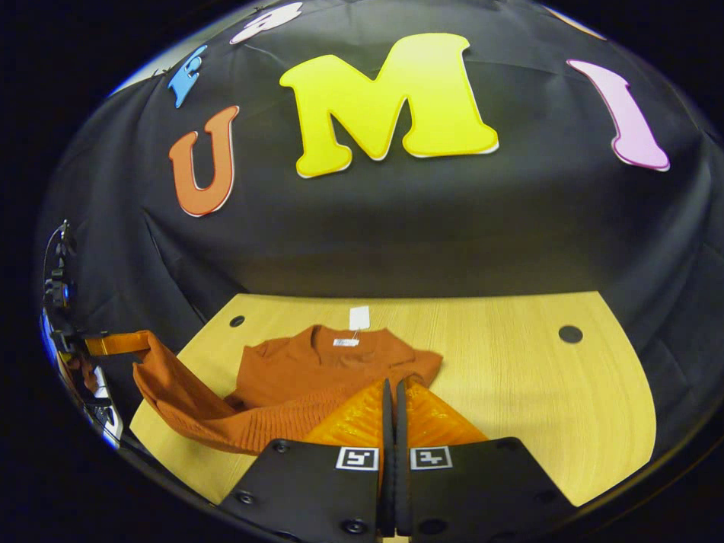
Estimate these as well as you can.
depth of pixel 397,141 342 millimeters
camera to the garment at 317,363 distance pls 459 millimeters
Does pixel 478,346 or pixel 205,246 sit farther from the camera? pixel 205,246
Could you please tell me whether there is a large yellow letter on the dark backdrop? Yes, there is a large yellow letter M on the dark backdrop.
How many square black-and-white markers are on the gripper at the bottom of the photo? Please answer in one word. Two
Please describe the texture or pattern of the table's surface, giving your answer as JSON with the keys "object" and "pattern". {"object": "table", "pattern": "light wood grain"}
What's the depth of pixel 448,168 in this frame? 341 millimeters
